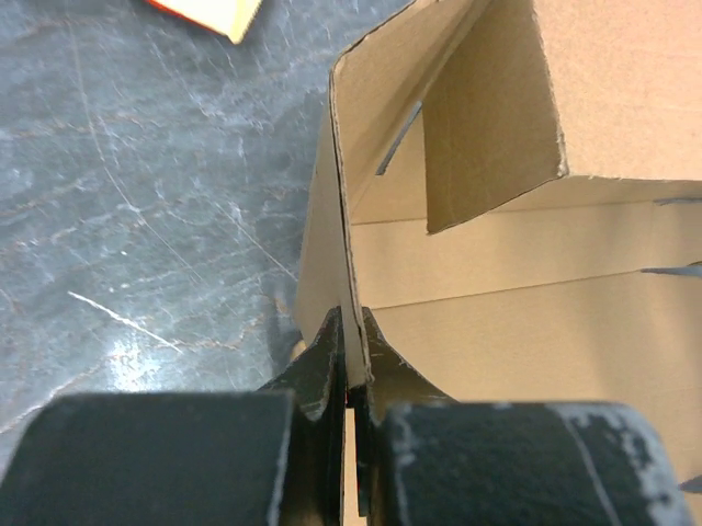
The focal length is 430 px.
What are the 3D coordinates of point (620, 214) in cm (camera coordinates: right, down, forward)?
(20.3, -3.9, 33.1)

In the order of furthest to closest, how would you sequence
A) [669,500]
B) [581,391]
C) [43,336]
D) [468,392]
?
1. [581,391]
2. [468,392]
3. [43,336]
4. [669,500]

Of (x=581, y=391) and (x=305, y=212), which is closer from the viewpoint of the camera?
(x=305, y=212)

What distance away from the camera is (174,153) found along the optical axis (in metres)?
0.259

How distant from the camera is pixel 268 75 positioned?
11.04 inches

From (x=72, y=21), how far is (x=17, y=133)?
0.074 metres

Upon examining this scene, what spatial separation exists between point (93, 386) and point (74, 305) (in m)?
0.046

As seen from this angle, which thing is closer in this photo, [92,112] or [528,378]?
[92,112]

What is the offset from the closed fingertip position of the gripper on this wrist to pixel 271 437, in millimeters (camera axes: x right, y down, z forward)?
(-4, -6, -116)

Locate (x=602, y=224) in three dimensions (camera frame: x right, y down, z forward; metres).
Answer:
(0.187, -0.030, 0.326)

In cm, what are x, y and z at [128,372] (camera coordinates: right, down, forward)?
(-13.0, 6.1, 24.2)

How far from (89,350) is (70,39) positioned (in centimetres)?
17.9

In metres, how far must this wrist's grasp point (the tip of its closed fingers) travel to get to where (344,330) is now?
0.029

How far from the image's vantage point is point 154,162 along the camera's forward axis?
255mm

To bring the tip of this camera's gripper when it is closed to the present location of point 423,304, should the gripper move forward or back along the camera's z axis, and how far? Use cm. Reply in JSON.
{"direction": "forward", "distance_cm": 13.1}

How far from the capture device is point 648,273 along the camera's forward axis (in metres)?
0.332

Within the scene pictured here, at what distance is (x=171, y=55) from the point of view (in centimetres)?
26.3

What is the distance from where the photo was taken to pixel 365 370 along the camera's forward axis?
92 mm

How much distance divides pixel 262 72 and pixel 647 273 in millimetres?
321

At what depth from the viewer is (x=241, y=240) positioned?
0.267 m

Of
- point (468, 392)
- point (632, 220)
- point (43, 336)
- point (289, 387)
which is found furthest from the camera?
point (632, 220)

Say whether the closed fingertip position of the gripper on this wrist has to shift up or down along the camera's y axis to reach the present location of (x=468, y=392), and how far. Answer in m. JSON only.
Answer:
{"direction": "down", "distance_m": 0.064}

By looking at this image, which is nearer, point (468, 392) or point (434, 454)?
point (434, 454)

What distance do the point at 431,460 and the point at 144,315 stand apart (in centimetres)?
25.1

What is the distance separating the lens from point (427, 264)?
286 millimetres

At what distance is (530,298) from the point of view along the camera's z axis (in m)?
0.303

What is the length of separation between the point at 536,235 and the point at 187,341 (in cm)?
24.7
